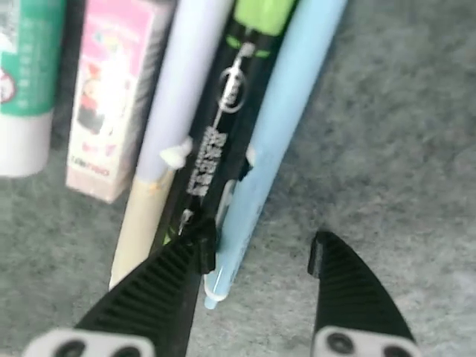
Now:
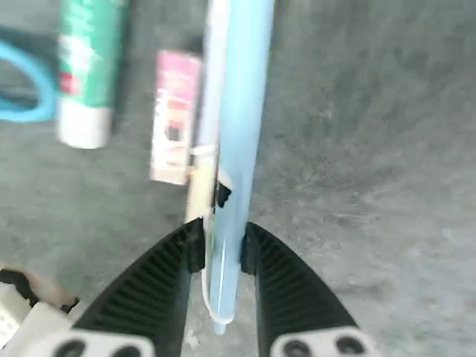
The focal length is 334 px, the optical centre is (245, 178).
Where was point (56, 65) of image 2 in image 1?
out of view
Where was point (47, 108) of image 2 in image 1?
out of view
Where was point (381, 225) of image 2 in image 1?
hidden
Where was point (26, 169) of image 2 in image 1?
out of view
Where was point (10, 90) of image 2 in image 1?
out of view
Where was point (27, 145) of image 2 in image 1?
out of view
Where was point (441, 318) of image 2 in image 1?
out of view
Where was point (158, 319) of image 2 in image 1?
on the gripper
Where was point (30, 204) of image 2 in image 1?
out of view
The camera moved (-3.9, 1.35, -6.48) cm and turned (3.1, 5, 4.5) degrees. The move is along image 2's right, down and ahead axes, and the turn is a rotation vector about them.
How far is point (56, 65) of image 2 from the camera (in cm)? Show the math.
Same point in image 1: out of view, so can't triangulate
Depth ≈ 15.3 cm
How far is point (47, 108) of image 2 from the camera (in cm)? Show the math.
Same point in image 1: out of view, so can't triangulate
Depth ≈ 15.8 cm
